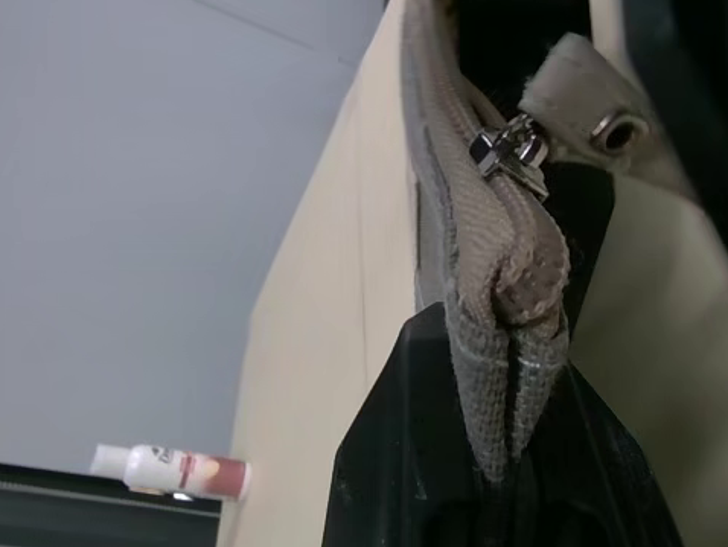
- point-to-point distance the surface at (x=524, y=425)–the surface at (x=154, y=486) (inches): 22.3
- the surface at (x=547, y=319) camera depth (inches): 2.4
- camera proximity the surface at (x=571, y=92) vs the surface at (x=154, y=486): surface at (x=571, y=92)
